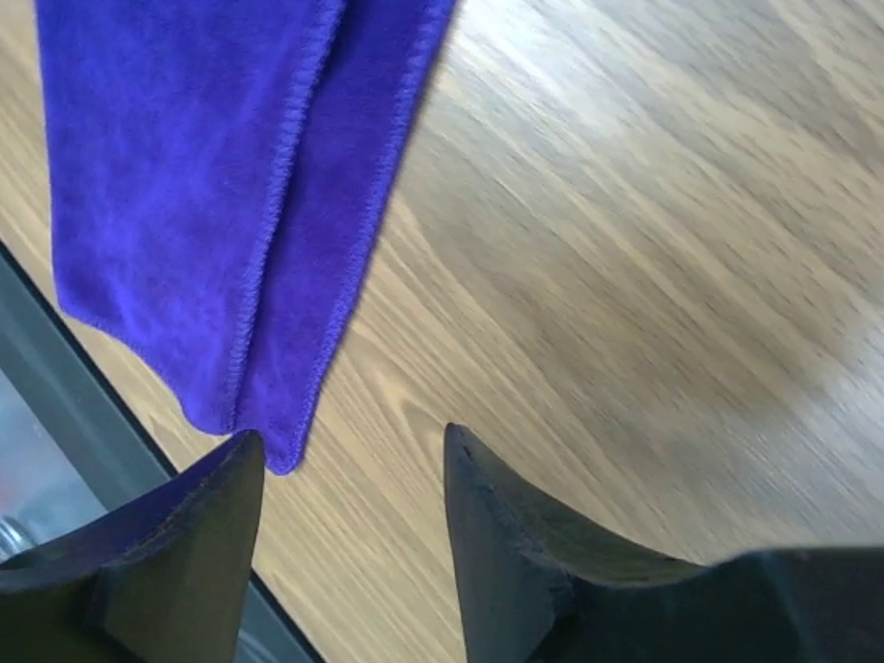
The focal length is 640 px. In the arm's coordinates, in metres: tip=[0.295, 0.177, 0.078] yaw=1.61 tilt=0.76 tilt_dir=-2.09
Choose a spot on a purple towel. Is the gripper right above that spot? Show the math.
Purple towel: at (231, 112)
Where the gripper would land: (466, 361)
Offset right in the image ~ -0.080 m
Offset up in the image ~ 0.063 m
Image right, in the arm's axes = (cos(yaw), sin(yaw)) = (cos(1.61), sin(1.61)) = (-0.039, 0.999)
Image up, in the arm's axes = (-sin(yaw), cos(yaw)) = (-0.999, -0.039)
Move = offset right * image right + offset up * image up = -0.080 * (-0.039, 0.999) + 0.063 * (-0.999, -0.039) = (-0.060, -0.082) m
Target = tip + move = (0.295, 0.177) + (-0.060, -0.082) = (0.235, 0.095) m
Length of the move = sqrt((-0.060)**2 + (-0.082)**2) = 0.102 m
Lined up (within 0.02 m)? 0.102 >= 0.02, so no
